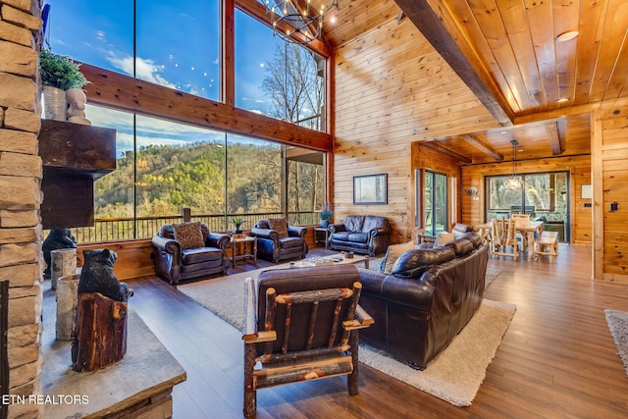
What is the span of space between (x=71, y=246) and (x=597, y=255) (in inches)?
285

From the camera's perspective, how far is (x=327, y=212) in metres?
7.58

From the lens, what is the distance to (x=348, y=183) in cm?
771

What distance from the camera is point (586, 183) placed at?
807 centimetres

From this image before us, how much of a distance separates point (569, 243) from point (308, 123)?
855 cm

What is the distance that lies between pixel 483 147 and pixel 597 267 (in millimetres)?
4031

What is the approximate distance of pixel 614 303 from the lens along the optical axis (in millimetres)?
3350

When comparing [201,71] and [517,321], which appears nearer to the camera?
[517,321]

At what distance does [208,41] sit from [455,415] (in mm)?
6977

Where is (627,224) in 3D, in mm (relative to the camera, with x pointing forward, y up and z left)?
(4148, -222, -4725)

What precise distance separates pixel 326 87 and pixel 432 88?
3.12 metres

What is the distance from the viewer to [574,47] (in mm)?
2789

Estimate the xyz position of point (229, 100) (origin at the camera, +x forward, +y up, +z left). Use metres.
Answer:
(5.71, 2.26, 1.76)

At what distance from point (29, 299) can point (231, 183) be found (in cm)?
582

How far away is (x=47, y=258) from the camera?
9.41ft

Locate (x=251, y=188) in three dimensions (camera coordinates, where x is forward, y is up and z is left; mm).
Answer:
(7414, 555, 1678)

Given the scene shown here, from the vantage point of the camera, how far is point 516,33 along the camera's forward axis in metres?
2.54

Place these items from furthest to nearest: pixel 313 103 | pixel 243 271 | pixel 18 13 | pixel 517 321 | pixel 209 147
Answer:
pixel 313 103 > pixel 209 147 > pixel 243 271 > pixel 517 321 > pixel 18 13

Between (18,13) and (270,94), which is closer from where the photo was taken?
(18,13)

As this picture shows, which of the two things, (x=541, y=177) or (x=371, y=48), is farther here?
(x=541, y=177)

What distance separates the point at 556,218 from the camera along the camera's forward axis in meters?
8.80

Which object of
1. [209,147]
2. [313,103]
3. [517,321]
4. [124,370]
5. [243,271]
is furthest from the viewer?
[313,103]

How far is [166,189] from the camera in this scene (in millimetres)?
6070
